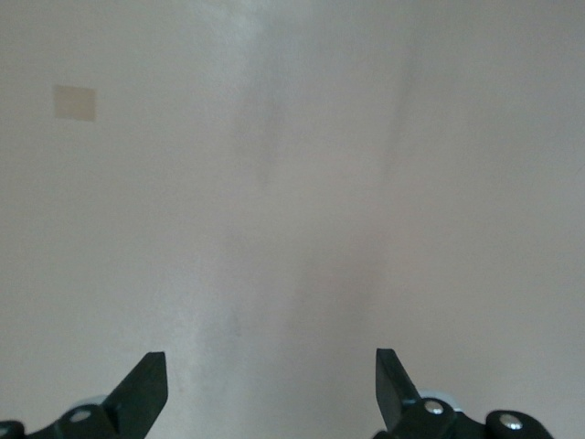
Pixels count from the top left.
Prompt: State how much farther from the camera the surface at <550, 377> is than the surface at <108, 422>. [millimeters]
Response: 243

Prompt: distance from camera to the surface at <206, 293>? [millimeters]
Response: 300

Prompt: Quick one: depth of the surface at <87, 178>? [millimeters]
Response: 274

Prompt: From the camera, how far is the surface at <17, 79>? [millimeters]
Response: 256

Prompt: How far is it from the surface at <362, 380> over to the surface at <13, 216>? [millimeters]
Response: 326

